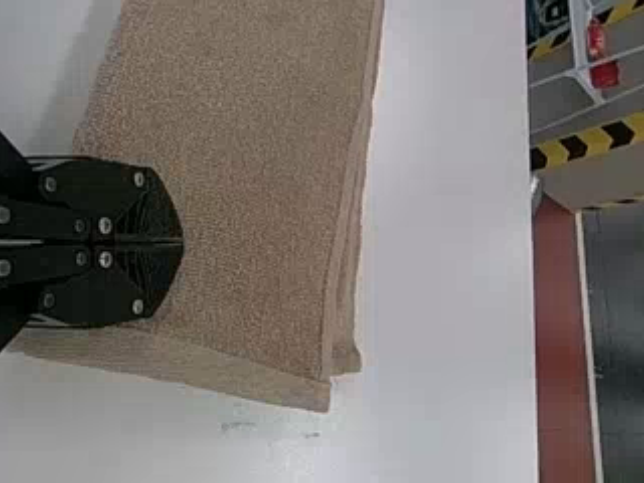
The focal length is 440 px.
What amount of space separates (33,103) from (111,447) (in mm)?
149

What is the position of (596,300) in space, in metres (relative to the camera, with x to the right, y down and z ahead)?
(1.834, 0.396, 2.870)

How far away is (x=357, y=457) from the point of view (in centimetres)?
25.8

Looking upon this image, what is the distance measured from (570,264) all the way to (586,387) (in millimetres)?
729

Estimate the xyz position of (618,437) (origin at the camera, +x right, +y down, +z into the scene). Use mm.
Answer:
(1897, 1254, 2741)

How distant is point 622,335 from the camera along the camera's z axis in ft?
10.246

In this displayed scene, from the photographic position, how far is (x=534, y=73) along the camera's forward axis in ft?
7.720

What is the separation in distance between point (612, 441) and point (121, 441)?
10.908ft

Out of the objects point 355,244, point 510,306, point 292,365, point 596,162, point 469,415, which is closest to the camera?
point 292,365

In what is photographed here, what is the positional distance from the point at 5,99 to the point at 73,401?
0.419ft

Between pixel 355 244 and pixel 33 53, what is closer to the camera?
pixel 33 53

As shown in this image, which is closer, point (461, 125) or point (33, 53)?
point (33, 53)

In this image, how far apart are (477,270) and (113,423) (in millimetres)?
302

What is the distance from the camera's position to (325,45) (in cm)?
29.6

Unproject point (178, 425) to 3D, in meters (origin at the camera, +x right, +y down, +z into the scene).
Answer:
(-0.065, 0.083, 0.197)

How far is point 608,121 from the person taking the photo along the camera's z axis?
77.73 inches

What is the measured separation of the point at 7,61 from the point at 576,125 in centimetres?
239.1

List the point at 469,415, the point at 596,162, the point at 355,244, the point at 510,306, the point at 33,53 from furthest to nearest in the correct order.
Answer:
the point at 596,162 → the point at 510,306 → the point at 469,415 → the point at 355,244 → the point at 33,53

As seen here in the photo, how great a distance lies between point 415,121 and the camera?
0.360 metres

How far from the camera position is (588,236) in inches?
117.19

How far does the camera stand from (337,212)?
0.906ft

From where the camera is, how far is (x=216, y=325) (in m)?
0.217
